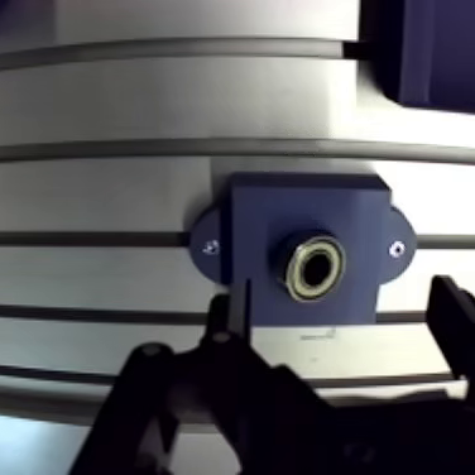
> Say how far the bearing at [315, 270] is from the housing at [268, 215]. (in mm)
35 mm.
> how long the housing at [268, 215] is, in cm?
11.8 cm.
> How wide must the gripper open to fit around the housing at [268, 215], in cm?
7.8 cm.
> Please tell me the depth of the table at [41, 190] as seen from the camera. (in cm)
24.3 cm.
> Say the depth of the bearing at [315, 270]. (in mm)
231 mm.
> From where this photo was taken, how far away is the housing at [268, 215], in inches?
8.9 in.
